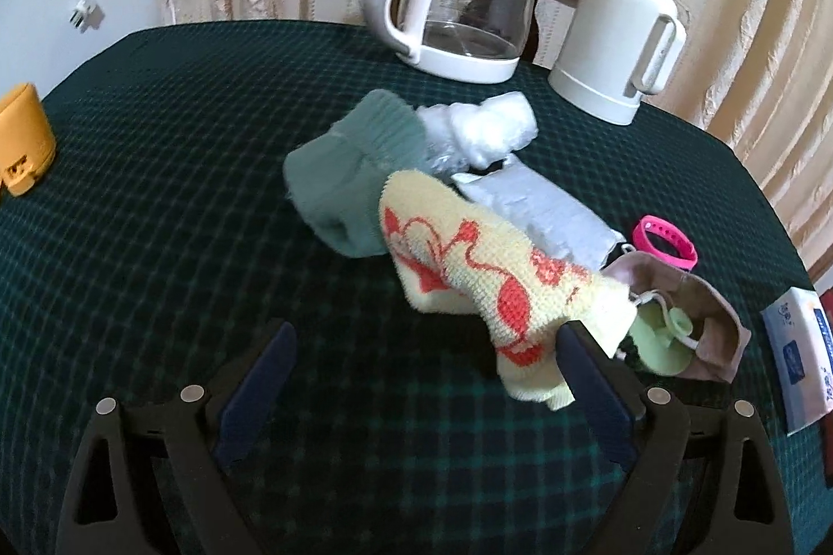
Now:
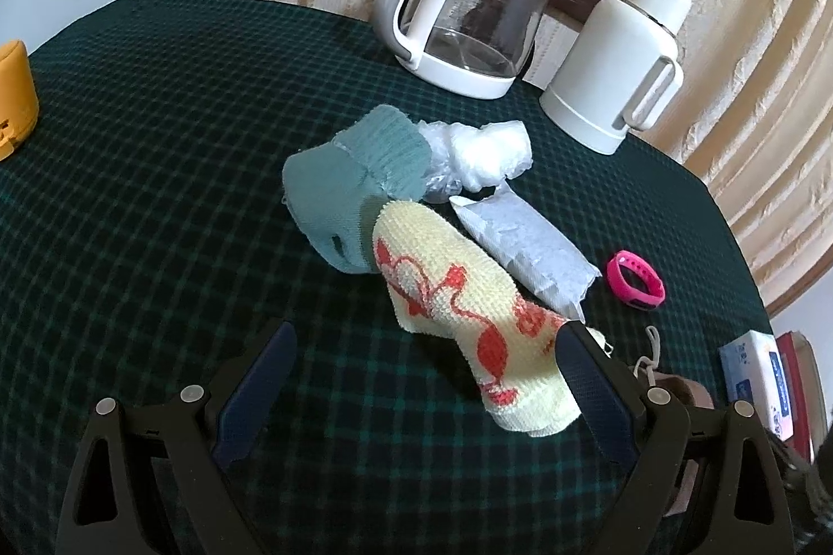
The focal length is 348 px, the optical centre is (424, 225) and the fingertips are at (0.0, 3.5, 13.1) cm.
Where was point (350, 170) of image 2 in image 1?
[348, 155]
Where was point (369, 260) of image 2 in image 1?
[376, 238]
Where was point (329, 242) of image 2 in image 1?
[333, 229]
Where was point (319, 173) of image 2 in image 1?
[318, 162]
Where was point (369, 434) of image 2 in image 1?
[380, 421]
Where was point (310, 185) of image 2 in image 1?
[311, 175]
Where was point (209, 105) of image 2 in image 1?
[216, 119]
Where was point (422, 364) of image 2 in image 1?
[436, 348]
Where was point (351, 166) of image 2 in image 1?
[348, 151]
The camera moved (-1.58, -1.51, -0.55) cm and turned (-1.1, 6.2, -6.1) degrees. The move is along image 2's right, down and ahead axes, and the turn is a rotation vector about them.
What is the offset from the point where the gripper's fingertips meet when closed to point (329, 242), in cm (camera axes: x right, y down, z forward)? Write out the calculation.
Same point in image 1: (333, 229)
Lens distortion: small
Corrected for the turn = (333, 229) rotated by (1.1, -6.2, 6.1) degrees = (292, 210)
Disparity in x = 292 - 329 = -37 px
Pixels from centre = 292 - 424 = -132 px
Depth = (focal length × move right - pixels from centre × move ahead) / disparity = (348 × (-1.58) - (-132) × (-0.55)) / (-37) = (-549.84 - 72.6) / (-37) = -622.44 / (-37) = 16.8 cm
Right of the camera = (x - centre x) × depth / focal length = (329 - 424) × 16.8 / 348 = -4.6 cm
Down from the camera = (y - centre y) × depth / focal length = (242 - 225) × 16.8 / 348 = 0.8 cm
Offset = (right, down, depth) - fingertips = (-4.6, 0.8, 16.8) - (0.0, 3.5, 13.1) = (-4.6, -2.7, 3.7) cm
Between the fingers? no
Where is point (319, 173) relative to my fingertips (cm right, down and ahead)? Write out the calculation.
Same point in image 1: (318, 162)
Lens distortion: small
Corrected for the turn = (318, 162) rotated by (1.1, -6.2, 6.1) degrees = (283, 139)
Disparity in x = 283 - 319 = -36 px
Pixels from centre = 283 - 424 = -141 px
Depth = (focal length × move right - pixels from centre × move ahead) / disparity = (348 × (-1.58) - (-141) × (-0.55)) / (-36) = (-549.84 - 77.55) / (-36) = -627.39 / (-36) = 17.4 cm
Right of the camera ≈ -5.5 cm
Down from the camera ≈ -2.7 cm
Offset = (right, down, depth) - fingertips = (-5.5, -2.7, 17.4) - (0.0, 3.5, 13.1) = (-5.5, -6.2, 4.3) cm
Between the fingers? no
